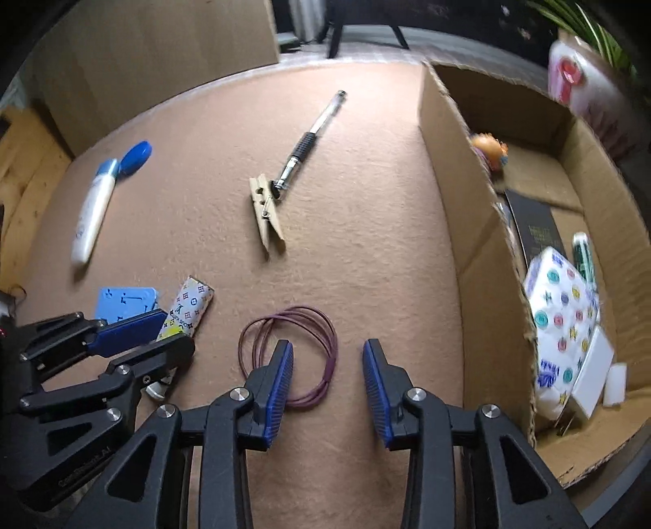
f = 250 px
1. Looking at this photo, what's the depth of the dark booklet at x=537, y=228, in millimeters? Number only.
129
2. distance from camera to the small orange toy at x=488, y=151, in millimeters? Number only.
134
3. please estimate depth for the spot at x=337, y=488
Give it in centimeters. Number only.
10.1
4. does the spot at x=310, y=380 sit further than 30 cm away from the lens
No.
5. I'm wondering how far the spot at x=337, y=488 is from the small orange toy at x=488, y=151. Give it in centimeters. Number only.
23.5
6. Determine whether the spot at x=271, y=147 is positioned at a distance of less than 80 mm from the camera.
No.
